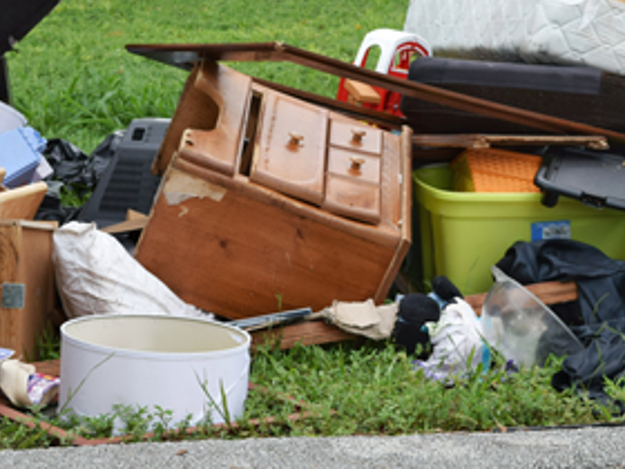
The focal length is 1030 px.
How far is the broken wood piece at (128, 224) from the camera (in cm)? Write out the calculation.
Opposite edges: (101, 228), (149, 219)
Physical size ≈ 18.1 cm
Size in pixels = √((149 - 101)² + (228 - 219)²) = 49 px
Distance = focal length · physical size / size in pixels = 1030 · 18.1 / 49 = 380.5 cm
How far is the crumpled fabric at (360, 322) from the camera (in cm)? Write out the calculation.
Opposite edges: (313, 313), (395, 322)
Physical size ≈ 26.3 cm
Size in pixels = √((395 - 313)² + (322 - 313)²) = 82 px
Distance = focal length · physical size / size in pixels = 1030 · 26.3 / 82 = 330.4 cm
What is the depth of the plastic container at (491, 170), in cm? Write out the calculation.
Opposite edges: (450, 165), (539, 167)
Physical size ≈ 34.1 cm
Size in pixels = √((539 - 450)² + (167 - 165)²) = 89 px
Distance = focal length · physical size / size in pixels = 1030 · 34.1 / 89 = 394.6 cm
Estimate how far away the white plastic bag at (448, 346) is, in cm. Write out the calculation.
Opposite edges: (414, 363), (481, 326)
Physical size ≈ 23.5 cm
Size in pixels = √((481 - 414)² + (363 - 326)²) = 77 px
Distance = focal length · physical size / size in pixels = 1030 · 23.5 / 77 = 314.4 cm
